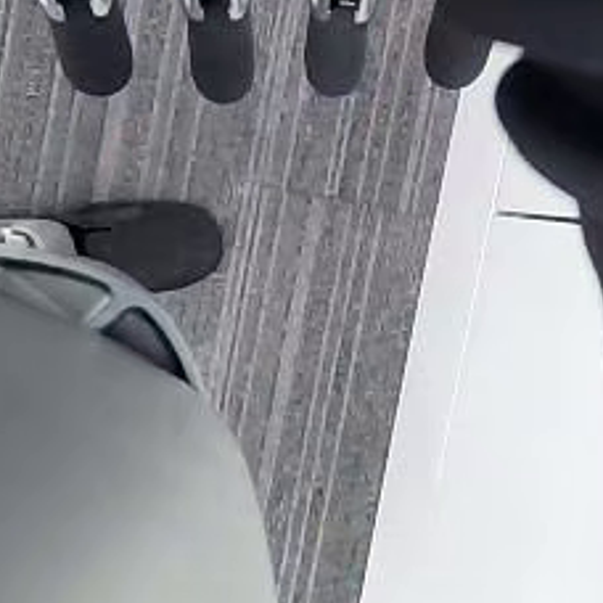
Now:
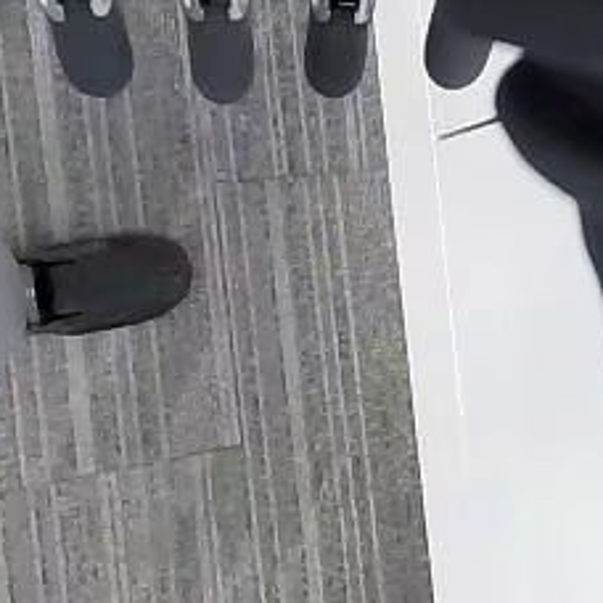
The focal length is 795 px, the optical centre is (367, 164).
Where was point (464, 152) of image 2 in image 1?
[526, 240]
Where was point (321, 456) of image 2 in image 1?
[286, 478]
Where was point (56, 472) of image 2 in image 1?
hidden
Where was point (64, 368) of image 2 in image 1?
hidden
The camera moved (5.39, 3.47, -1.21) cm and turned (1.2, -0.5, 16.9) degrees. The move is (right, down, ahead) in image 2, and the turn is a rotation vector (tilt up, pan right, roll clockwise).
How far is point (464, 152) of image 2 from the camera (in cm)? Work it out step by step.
Same point in image 1: (526, 240)
Lens distortion: small
Without the rotation = (526, 240) rotated by (-1.2, 0.5, -16.9) degrees = (551, 206)
Disparity in x = 551 − 464 = 87 px
Pixels from centre = 551 − 367 = 184 px
Depth = (focal length × move right − pixels from centre × move ahead) ÷ disparity = (795 × 5.39 − 184 × (-1.21)) ÷ 87 = (4285.05 − (-222.64)) ÷ 87 = 4507.69 ÷ 87 = 51.8 cm
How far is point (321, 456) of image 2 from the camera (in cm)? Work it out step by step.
Same point in image 1: (286, 478)
Lens distortion: small
Without the rotation = (286, 478) rotated by (-1.2, 0.5, -16.9) degrees = (390, 506)
Disparity in x = 390 − 321 = 69 px
Pixels from centre = 390 − 367 = 23 px
Depth = (focal length × move right − pixels from centre × move ahead) ÷ disparity = (795 × 5.39 − 23 × (-1.21)) ÷ 69 = (4285.05 − (-27.83)) ÷ 69 = 4312.88 ÷ 69 = 62.5 cm
